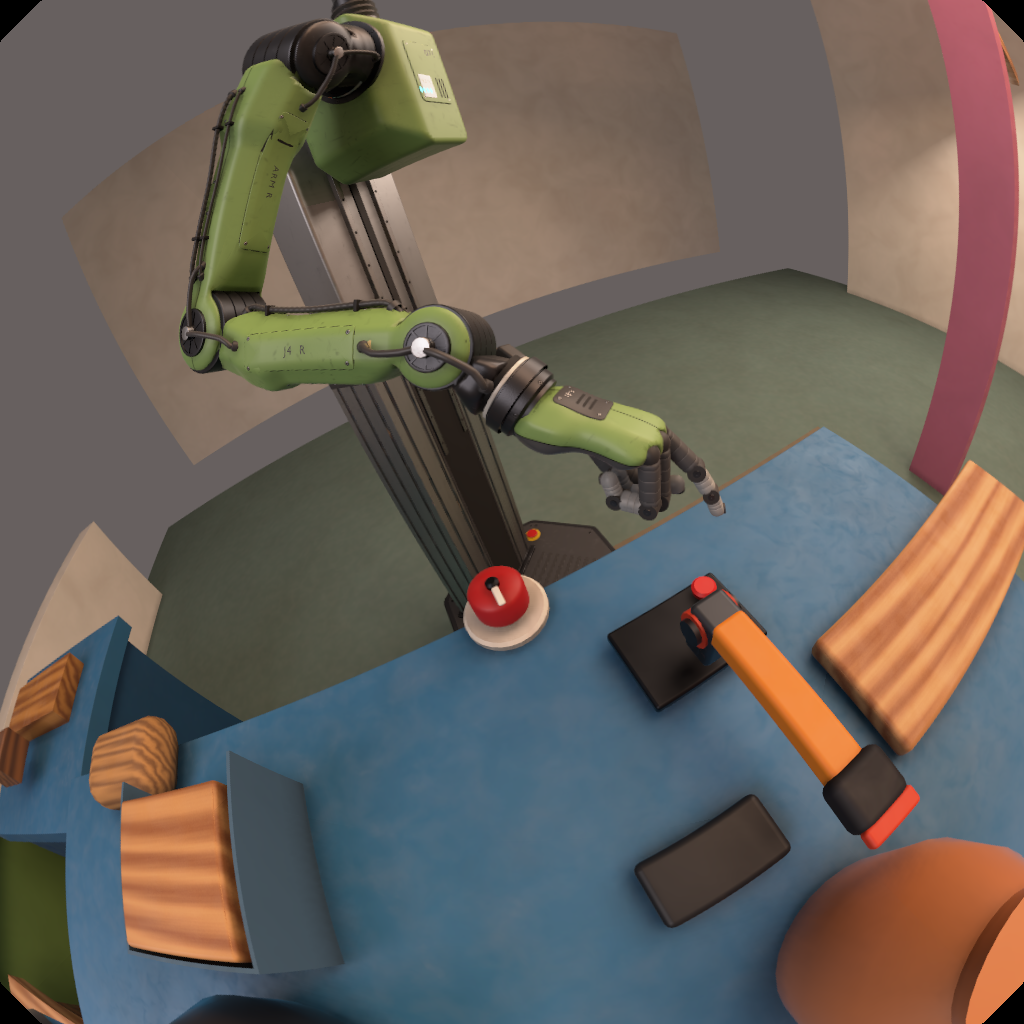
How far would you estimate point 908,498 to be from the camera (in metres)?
0.416

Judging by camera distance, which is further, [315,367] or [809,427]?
[809,427]

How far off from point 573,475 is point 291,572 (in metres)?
1.441

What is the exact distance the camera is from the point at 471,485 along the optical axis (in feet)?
2.968

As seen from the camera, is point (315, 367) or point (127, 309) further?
point (127, 309)

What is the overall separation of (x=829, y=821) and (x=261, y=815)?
523mm

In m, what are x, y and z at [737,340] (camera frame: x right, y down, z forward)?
(1.557, -1.184, 2.439)

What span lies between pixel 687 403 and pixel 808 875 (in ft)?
7.014

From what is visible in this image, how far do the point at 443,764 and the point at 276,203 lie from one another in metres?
0.614

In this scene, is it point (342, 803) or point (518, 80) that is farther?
point (518, 80)

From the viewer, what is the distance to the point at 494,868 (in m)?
0.280

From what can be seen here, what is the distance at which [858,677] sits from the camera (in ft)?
0.917

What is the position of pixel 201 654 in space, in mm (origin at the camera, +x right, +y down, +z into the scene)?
(-1544, 709, 1601)

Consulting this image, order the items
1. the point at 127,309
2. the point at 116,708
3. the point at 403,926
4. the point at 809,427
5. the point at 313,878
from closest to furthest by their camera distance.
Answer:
1. the point at 403,926
2. the point at 313,878
3. the point at 116,708
4. the point at 809,427
5. the point at 127,309

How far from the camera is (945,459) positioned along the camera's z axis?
1.055 meters

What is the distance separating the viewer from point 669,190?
384.0 centimetres

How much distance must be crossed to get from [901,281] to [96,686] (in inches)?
213.55

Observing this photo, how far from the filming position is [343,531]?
78.34 inches

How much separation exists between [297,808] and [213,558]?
8.169 feet

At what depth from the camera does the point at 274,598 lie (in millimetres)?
1761

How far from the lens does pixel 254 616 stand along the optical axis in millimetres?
1705

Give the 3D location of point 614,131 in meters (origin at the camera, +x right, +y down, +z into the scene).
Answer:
(1.149, -4.264, 3.224)

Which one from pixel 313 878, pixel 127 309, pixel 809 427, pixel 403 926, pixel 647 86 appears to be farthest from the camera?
pixel 647 86
